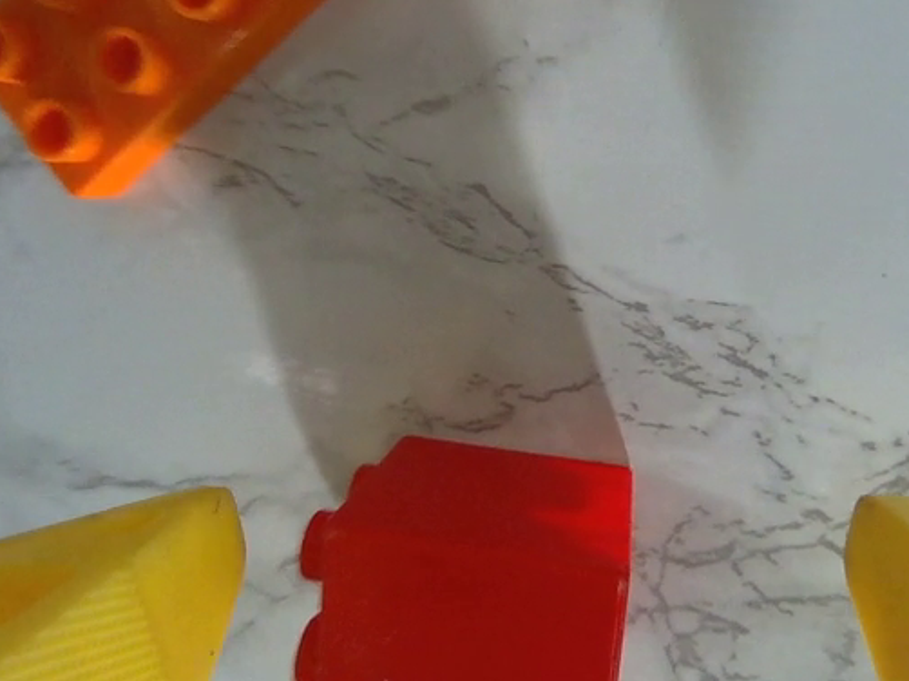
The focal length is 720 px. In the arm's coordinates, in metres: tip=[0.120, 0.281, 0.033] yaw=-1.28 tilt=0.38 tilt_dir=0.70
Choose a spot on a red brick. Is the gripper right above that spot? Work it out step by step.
Red brick: at (469, 558)
Going straight down, the gripper lands at: (545, 530)
Error right in the picture ≈ -0.009 m
Error up in the picture ≈ -0.002 m
Picture right, in the arm's axes = (cos(yaw), sin(yaw)) = (cos(-1.28), sin(-1.28)) = (0.287, -0.958)
Picture up, in the arm's axes = (-sin(yaw), cos(yaw)) = (0.958, 0.287)
Move = error right · picture right + error up · picture up = -0.009 · (0.287, -0.958) + (-0.002) · (0.958, 0.287) = (-0.004, 0.008) m
New position = tip + move = (0.120, 0.281) + (-0.004, 0.008) = (0.116, 0.289) m
Length of the move = √((-0.004)² + 0.008²) = 0.009 m
Lined up (within 0.02 m)? 0.009 < 0.02, so yes
